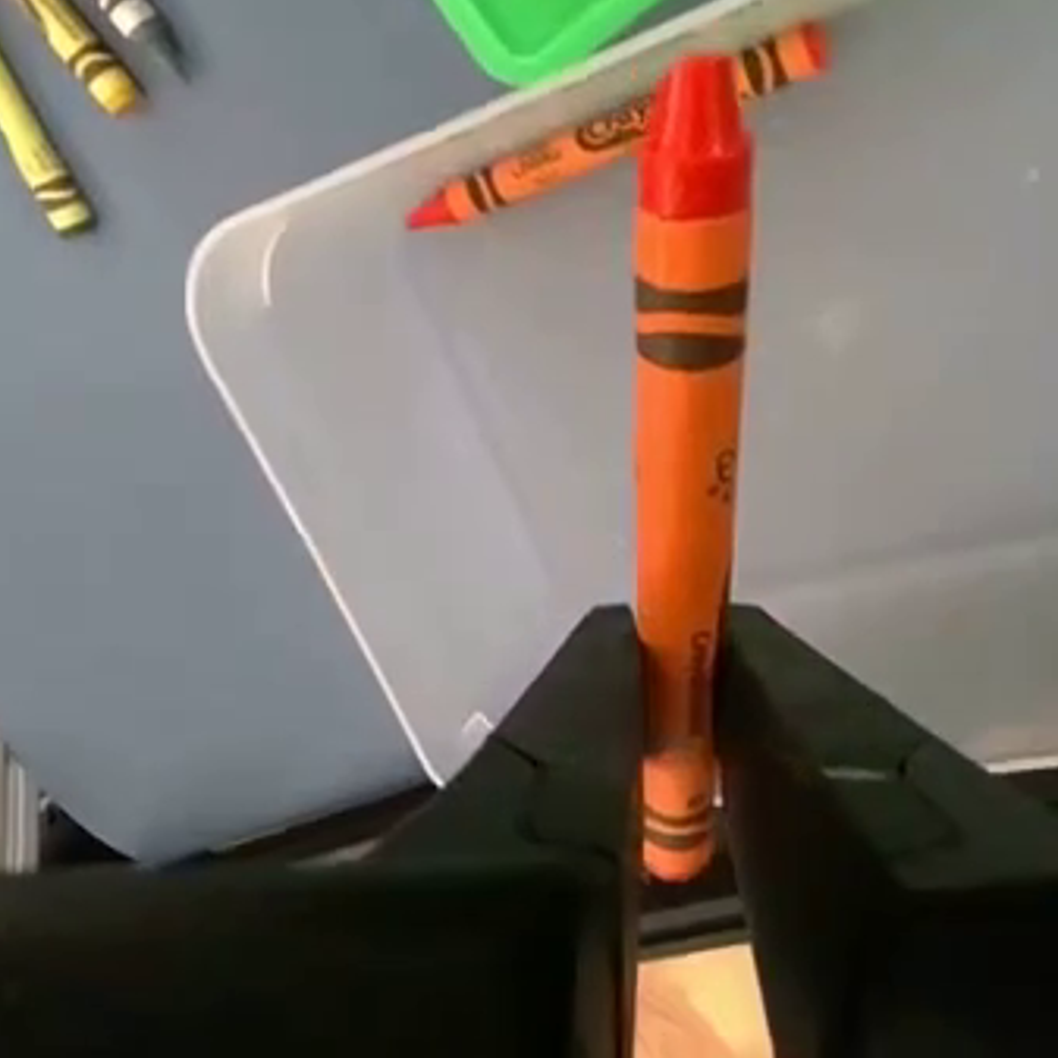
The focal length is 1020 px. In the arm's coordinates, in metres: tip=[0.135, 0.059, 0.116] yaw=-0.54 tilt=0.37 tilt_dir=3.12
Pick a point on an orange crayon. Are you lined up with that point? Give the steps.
Orange crayon: pixel (679, 372)
Going straight down, the gripper lands at: (823, 301)
Error right in the picture ≈ 0.001 m
Error up in the picture ≈ 0.040 m, ignoring height (the point only appears below the landing spot because of the viewpoint)
Picture right, in the arm's axes = (cos(yaw), sin(yaw)) = (cos(-0.54), sin(-0.54)) = (0.858, -0.514)
Picture up, in the arm's axes = (-sin(yaw), cos(yaw)) = (0.514, 0.858)
Move = error right · picture right + error up · picture up = 0.001 · (0.858, -0.514) + 0.040 · (0.514, 0.858) = (0.021, 0.034) m
Target = tip + move = (0.135, 0.059) + (0.021, 0.034) = (0.156, 0.093) m
Distance to move = √(0.021² + 0.034²) = 0.040 m
Lined up (within 0.02 m)? 0.040 ≥ 0.02, so no
